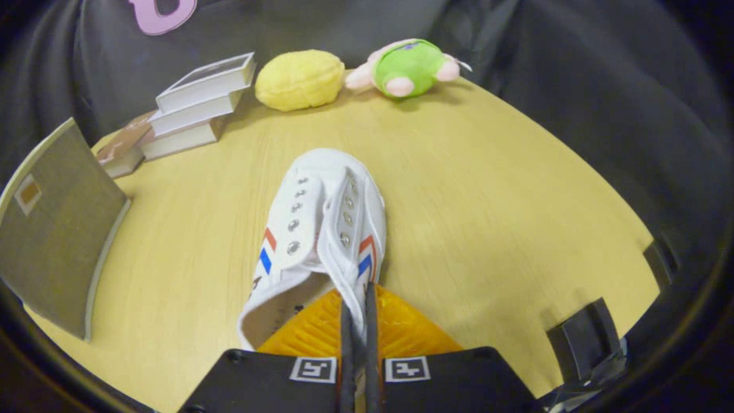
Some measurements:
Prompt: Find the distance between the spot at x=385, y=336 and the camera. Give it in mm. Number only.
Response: 99

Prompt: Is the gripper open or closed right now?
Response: The gripper looks closed, with its fingers together at the shoe's edge.

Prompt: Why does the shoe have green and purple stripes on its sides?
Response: Its stripes are red and blue.

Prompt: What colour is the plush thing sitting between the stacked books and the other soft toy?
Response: It is yellow.

